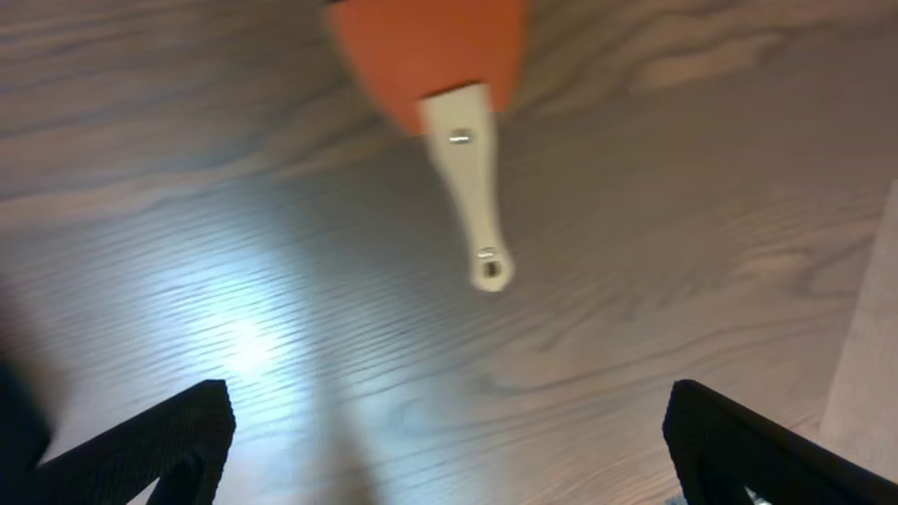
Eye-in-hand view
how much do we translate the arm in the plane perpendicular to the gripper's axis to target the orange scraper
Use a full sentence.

Aiming the tool tip at the orange scraper without moving forward requires 0.3 inches left and 2.7 inches up.

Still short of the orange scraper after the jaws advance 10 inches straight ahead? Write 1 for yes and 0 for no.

0

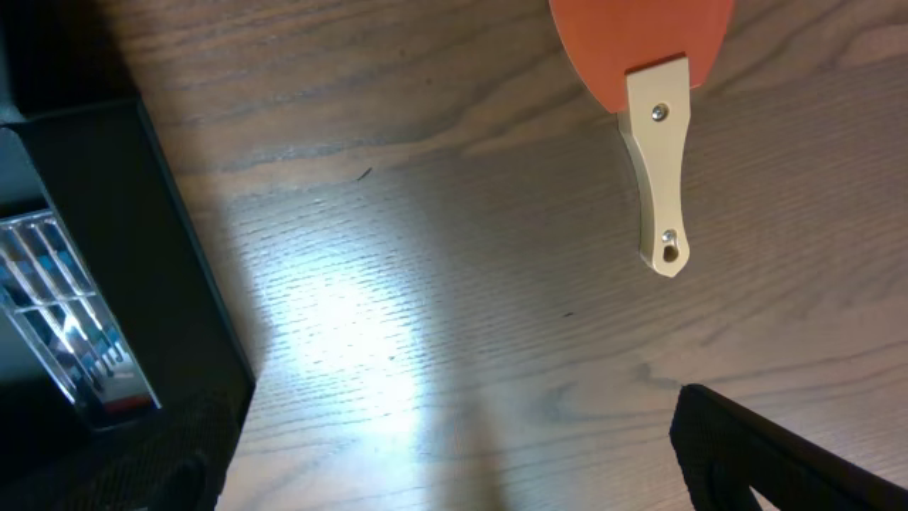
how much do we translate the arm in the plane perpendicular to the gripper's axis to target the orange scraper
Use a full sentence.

Aiming the tool tip at the orange scraper without moving forward requires 3.7 inches right and 2.8 inches up.

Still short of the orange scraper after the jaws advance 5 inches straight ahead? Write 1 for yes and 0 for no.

1

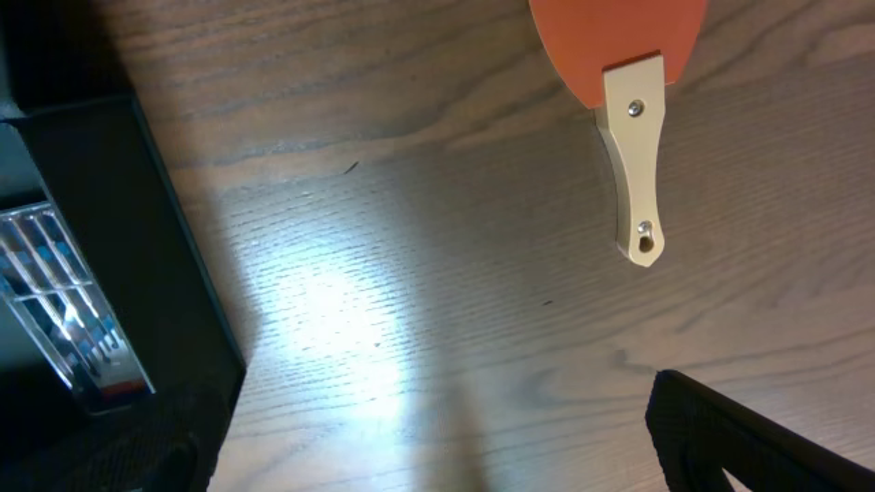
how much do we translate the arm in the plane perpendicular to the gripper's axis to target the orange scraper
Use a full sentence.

Aiming the tool tip at the orange scraper without moving forward requires 3.7 inches right and 2.8 inches up.

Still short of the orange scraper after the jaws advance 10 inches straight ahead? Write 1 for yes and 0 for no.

0

